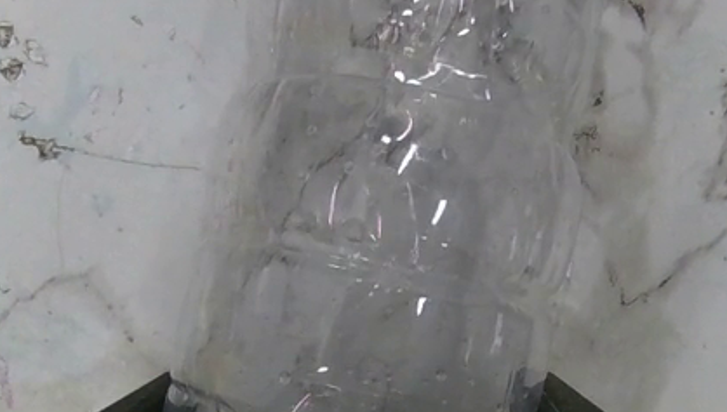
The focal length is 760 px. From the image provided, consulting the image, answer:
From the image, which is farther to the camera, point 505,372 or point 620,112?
point 620,112

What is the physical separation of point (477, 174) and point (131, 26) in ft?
0.260

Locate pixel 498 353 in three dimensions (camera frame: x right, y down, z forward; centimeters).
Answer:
(2.7, 3.0, 14.9)

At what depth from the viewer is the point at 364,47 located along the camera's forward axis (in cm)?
16.4

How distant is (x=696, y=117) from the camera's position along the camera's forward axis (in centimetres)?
17.4

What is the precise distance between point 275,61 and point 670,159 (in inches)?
3.59

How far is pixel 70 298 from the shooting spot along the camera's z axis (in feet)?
0.521

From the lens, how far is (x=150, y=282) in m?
0.161

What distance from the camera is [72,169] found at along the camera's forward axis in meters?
0.162

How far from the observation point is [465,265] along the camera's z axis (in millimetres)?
151

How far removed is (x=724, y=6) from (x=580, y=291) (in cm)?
7.4

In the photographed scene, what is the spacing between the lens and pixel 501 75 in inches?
6.53

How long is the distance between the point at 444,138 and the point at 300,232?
36 mm

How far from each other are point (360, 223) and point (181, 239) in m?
0.040

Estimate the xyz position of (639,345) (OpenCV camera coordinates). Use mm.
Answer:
(63, 32, 167)

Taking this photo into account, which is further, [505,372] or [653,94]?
[653,94]

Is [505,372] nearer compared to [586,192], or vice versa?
[505,372]

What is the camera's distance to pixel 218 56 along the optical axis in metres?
0.167

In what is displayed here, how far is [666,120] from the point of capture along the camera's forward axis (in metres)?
0.173

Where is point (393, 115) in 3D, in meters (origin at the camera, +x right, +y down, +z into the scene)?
(0.006, -0.018, 0.159)

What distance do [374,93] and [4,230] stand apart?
0.082m
